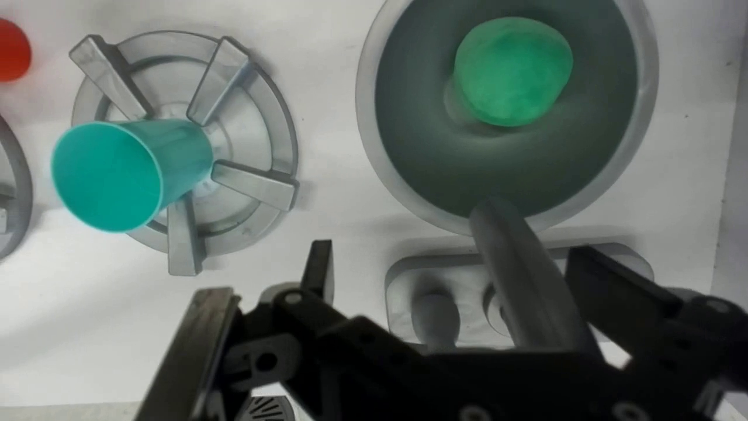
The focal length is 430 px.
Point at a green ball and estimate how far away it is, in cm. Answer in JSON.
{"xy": [513, 70], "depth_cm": 27.0}
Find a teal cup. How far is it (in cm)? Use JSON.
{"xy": [132, 172], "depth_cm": 21.2}
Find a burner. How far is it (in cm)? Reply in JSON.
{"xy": [280, 123], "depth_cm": 25.5}
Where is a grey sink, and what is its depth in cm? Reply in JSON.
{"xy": [646, 76], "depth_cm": 25.1}
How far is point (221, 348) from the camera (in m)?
0.095
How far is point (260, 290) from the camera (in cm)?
30.5
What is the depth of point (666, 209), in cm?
28.2
